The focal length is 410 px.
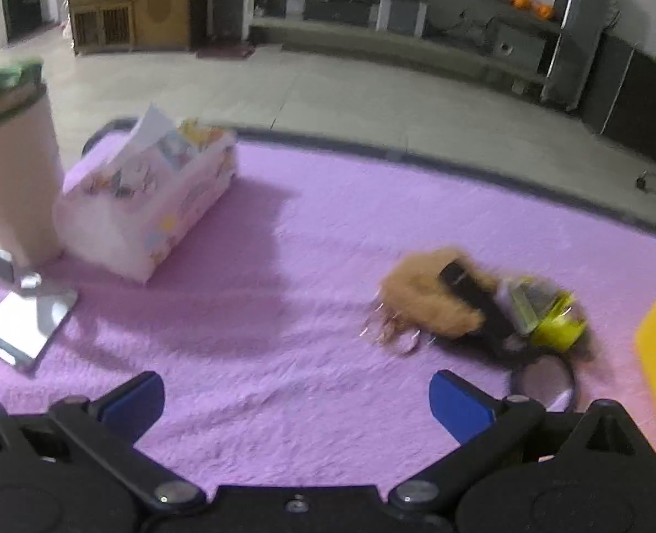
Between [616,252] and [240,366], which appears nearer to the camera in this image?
[240,366]

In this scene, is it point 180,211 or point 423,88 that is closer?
point 180,211

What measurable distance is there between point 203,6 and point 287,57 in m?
0.57

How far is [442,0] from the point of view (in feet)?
5.97

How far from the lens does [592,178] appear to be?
147.0 cm

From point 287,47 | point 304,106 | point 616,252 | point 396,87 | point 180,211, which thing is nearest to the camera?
point 180,211

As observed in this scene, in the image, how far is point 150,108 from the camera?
0.31m

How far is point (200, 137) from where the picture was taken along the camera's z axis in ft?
1.07

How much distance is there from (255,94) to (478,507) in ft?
5.50

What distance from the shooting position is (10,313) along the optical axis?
0.23 metres

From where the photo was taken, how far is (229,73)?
5.525 ft

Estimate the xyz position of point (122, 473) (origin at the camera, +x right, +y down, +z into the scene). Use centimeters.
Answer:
(-3.6, 3.7, 5.9)

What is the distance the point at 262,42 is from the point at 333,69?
53.5 centimetres

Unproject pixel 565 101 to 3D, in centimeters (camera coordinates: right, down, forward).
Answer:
(141.0, -96.4, 197.2)

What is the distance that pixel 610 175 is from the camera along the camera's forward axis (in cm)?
153.3

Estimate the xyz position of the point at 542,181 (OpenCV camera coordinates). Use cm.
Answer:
(79.8, -31.4, 134.4)

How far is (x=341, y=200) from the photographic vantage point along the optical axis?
38.0 cm

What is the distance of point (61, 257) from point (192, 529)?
0.31 m

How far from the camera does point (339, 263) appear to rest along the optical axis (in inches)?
12.55

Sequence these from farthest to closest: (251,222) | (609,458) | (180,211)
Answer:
(251,222) → (180,211) → (609,458)

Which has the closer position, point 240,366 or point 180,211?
point 240,366

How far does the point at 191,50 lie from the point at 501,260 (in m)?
2.10

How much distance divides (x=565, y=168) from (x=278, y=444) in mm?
1702
